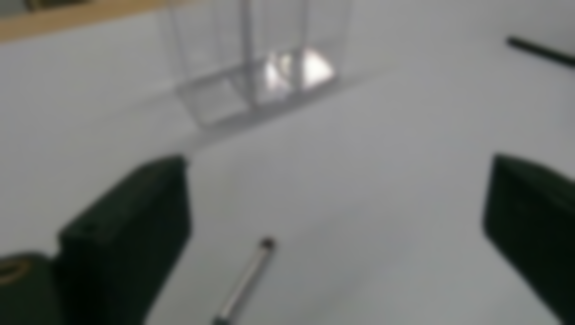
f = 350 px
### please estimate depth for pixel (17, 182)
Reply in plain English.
I'd say 22 cm.

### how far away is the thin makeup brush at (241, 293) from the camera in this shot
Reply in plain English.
The camera is 18 cm from the thin makeup brush at (241, 293).

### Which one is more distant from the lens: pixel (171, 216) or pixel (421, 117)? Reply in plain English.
I'd go with pixel (421, 117).

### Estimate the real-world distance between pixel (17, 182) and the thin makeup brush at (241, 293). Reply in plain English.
About 16 cm, straight-line.

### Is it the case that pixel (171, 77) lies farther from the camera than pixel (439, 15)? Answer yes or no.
No.

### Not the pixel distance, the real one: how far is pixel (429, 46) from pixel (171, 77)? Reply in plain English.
The distance is about 24 cm.

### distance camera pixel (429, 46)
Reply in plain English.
Approximately 33 cm.

